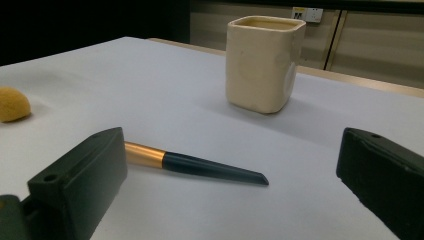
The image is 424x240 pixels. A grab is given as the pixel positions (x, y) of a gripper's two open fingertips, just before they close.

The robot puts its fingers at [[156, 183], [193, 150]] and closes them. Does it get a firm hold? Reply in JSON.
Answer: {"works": true}

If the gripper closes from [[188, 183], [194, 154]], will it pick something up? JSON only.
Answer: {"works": true}

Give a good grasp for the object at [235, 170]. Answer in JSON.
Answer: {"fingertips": [[187, 184], [199, 155]]}

